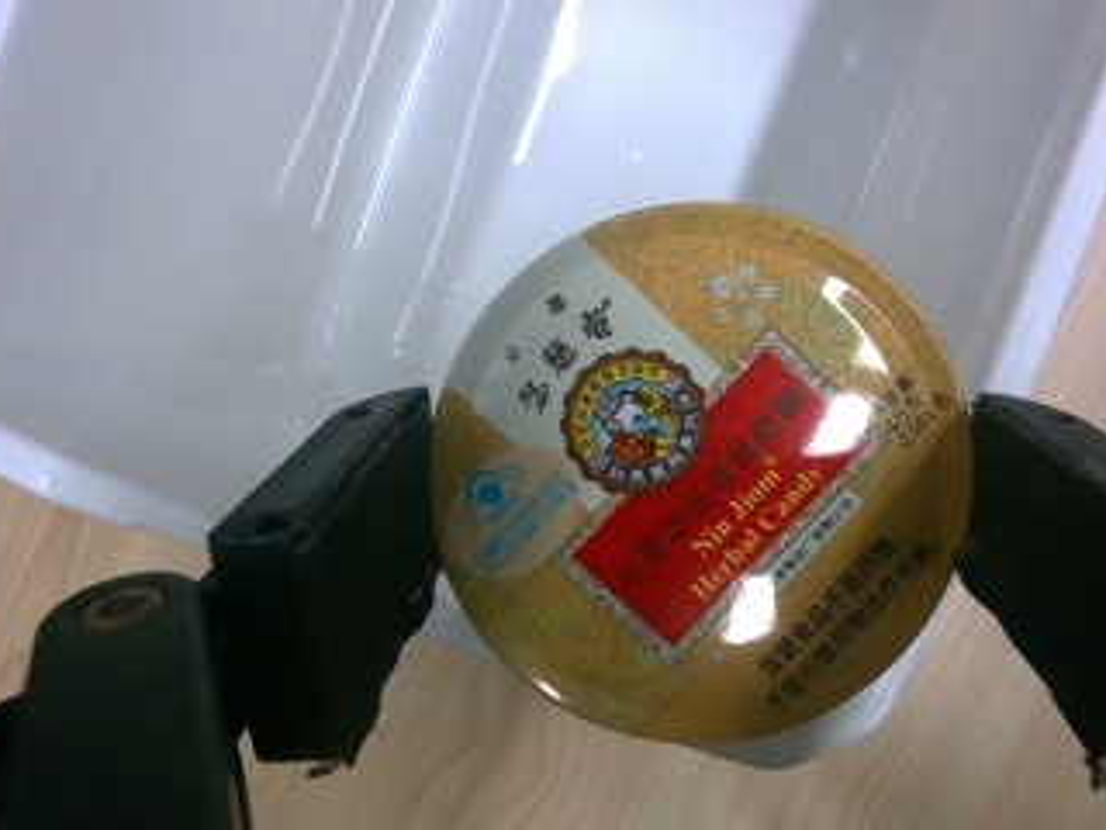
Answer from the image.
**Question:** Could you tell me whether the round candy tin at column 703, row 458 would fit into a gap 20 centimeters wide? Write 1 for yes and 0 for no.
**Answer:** 1

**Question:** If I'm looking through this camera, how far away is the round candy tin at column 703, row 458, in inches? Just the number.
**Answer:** 3.5

